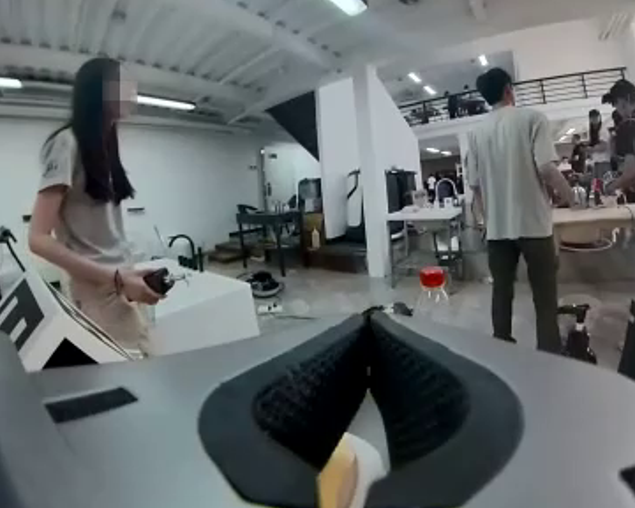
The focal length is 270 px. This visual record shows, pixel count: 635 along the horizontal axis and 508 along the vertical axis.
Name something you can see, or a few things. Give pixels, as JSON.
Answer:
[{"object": "soap", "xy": [334, 485]}]

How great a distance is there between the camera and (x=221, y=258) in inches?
197.56

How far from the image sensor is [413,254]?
3.491 meters

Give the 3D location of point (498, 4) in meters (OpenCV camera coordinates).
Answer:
(1.808, -2.500, 1.528)

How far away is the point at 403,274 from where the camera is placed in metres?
3.450

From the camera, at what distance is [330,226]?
13.876 feet

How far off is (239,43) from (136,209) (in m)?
3.431

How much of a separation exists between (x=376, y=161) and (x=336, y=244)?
1.612 metres

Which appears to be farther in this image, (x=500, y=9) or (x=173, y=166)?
(x=173, y=166)

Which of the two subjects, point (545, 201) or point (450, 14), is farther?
point (450, 14)

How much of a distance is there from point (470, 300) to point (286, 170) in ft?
15.266

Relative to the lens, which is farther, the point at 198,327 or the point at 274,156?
the point at 274,156

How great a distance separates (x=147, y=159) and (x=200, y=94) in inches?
66.35

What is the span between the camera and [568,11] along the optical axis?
1140 millimetres

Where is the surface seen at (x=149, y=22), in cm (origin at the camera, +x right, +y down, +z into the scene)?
(-192.1, -222.1, 194.9)

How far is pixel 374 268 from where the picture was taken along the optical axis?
354.0cm

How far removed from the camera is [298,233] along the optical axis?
4552 millimetres

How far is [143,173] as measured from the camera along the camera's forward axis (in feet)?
14.499
